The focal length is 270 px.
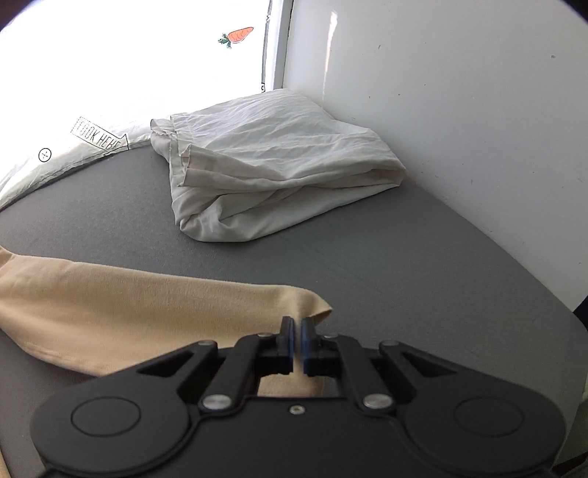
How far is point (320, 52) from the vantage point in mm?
432

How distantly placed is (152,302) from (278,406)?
0.13 m

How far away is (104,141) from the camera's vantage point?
390 millimetres

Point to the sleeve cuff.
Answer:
[312,302]

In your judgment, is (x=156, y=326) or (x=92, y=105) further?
(x=92, y=105)

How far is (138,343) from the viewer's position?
5.74 inches

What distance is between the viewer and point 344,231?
30.4 centimetres

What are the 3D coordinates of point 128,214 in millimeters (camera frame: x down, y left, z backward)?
(-50, 212, -288)

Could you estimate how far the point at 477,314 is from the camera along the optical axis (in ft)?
0.76

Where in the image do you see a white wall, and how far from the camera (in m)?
(441, 92), 0.304 m

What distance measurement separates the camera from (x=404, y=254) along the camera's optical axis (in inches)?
11.26

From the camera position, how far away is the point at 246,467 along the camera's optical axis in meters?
0.04

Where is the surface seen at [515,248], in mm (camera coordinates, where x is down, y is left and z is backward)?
(-9, -310, -306)

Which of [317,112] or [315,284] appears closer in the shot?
[315,284]

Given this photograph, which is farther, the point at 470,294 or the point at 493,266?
the point at 493,266

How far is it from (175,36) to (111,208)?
34.6 centimetres

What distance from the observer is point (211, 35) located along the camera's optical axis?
1.236ft

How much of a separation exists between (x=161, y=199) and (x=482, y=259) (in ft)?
1.37

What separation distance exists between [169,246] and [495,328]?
346 mm
